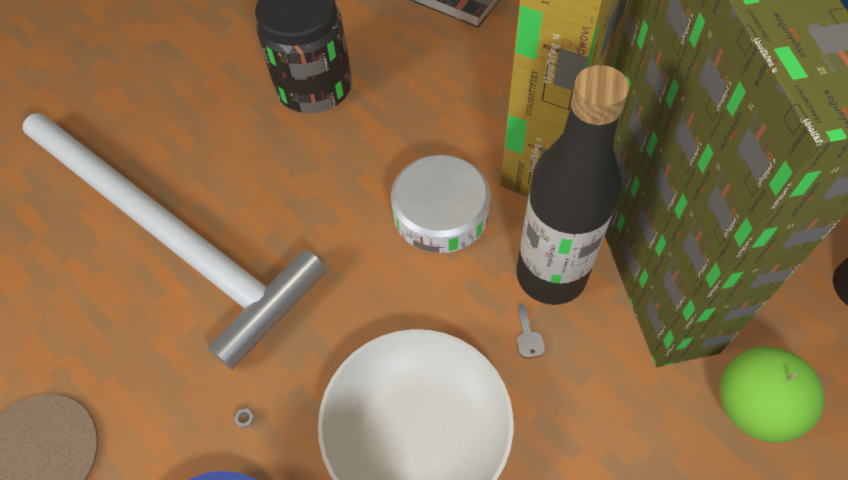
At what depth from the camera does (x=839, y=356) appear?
22.05 inches

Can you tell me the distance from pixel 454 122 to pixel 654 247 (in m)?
0.25

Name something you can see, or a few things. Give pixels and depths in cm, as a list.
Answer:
- key [528,337]: 57.3 cm
- hammer [189,246]: 60.0 cm

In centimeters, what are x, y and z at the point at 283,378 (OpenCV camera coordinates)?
(-11.1, 11.0, 56.6)

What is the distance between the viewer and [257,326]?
1.850ft

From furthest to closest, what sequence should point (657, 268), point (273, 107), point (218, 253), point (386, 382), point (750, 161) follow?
point (273, 107), point (218, 253), point (386, 382), point (657, 268), point (750, 161)

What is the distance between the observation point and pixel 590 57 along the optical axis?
1.589 ft

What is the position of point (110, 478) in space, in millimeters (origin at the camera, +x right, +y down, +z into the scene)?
(-233, 177, 531)

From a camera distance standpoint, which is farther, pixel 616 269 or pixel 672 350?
pixel 616 269

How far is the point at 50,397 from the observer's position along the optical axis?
1.837 feet

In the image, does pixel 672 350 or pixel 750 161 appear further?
pixel 672 350

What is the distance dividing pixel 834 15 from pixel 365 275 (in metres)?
0.39

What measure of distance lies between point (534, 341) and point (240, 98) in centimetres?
37.9

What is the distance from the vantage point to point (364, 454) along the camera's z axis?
0.53 m

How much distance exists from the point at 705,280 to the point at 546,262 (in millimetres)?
122

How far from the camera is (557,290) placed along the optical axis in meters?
0.57

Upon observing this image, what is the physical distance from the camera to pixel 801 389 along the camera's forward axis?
486 millimetres

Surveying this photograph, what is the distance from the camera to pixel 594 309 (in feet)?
1.93
